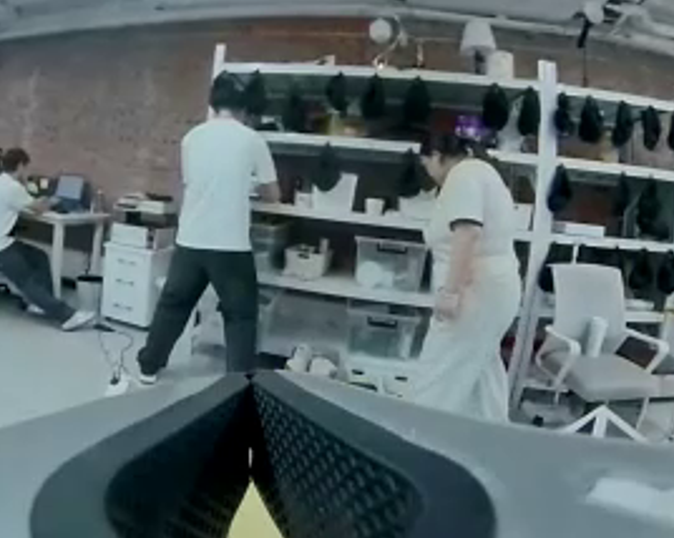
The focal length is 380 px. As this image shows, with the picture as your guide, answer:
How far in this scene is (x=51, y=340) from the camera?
78.69 inches

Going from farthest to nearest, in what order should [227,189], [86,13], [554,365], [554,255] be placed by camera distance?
[86,13], [554,255], [554,365], [227,189]

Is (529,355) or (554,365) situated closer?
(554,365)

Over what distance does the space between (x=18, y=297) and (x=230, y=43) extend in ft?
8.65

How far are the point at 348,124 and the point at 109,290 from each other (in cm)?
198.7

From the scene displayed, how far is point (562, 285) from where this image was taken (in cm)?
199.2

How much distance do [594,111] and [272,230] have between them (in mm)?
2001

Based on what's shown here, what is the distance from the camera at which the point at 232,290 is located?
1.76 meters

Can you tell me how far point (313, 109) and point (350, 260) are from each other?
1060 millimetres

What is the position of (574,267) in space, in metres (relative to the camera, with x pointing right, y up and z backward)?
(1.271, -0.035, -1.988)

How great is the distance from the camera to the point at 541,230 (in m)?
2.12

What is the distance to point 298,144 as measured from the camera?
213.4 cm

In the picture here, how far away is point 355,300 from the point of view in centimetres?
238.7

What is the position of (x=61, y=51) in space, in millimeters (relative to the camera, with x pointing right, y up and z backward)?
(-2562, 1993, -2580)

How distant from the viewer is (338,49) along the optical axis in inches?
100.64

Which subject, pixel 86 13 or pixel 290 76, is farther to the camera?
pixel 86 13

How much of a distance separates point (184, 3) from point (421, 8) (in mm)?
1925

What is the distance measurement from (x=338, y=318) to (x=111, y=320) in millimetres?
1650

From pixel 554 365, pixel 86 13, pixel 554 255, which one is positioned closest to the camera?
pixel 554 365

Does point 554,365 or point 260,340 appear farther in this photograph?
point 260,340

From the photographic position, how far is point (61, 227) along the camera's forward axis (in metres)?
2.27

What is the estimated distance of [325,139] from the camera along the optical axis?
204.6 centimetres

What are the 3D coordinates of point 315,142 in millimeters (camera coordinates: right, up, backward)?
(-105, 707, -2060)
